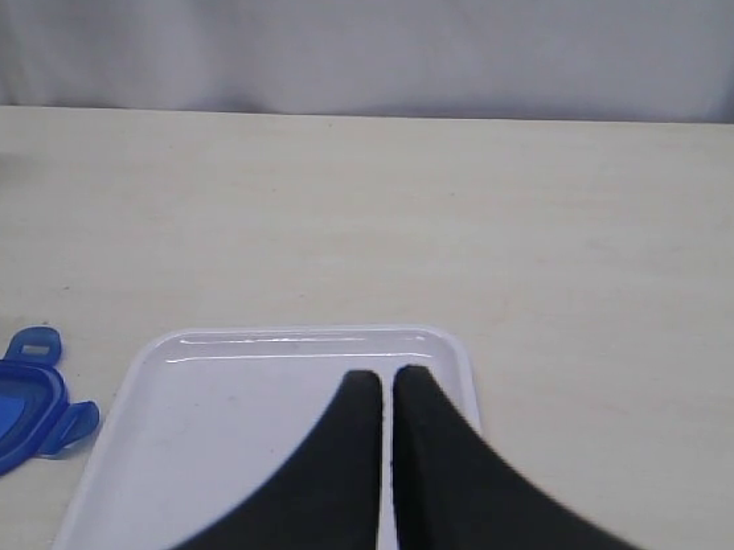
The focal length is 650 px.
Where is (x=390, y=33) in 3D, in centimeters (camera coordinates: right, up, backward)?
(2.4, 24.7, -66.4)

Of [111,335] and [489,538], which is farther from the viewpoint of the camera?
[111,335]

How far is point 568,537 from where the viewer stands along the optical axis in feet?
0.209

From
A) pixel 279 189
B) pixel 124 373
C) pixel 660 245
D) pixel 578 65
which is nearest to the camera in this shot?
pixel 124 373

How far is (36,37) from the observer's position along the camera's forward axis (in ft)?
2.280

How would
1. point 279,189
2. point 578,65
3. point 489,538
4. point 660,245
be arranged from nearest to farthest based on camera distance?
point 489,538
point 660,245
point 279,189
point 578,65

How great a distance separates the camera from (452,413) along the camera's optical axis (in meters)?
0.097

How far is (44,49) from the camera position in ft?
2.304

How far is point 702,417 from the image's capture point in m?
0.360

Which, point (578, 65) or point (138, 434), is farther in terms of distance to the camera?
point (578, 65)

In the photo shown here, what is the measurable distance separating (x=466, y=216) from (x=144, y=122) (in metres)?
0.376

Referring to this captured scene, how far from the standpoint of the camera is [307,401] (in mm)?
374

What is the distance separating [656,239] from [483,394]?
219mm

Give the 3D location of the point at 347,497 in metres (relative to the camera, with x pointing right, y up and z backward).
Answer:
(-0.002, -0.025, -0.073)

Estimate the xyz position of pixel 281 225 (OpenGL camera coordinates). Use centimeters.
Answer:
(-6.9, 4.0, -52.4)

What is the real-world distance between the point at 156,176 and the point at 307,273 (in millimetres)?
213

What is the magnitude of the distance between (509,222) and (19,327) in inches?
14.25

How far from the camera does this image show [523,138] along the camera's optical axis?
2.130ft

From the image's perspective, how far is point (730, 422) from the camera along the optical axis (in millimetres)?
357

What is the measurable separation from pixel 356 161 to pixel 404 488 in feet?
1.743

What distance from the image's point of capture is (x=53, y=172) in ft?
1.985

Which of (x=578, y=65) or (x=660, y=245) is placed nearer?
(x=660, y=245)

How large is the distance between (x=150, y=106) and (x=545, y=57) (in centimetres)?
43.2
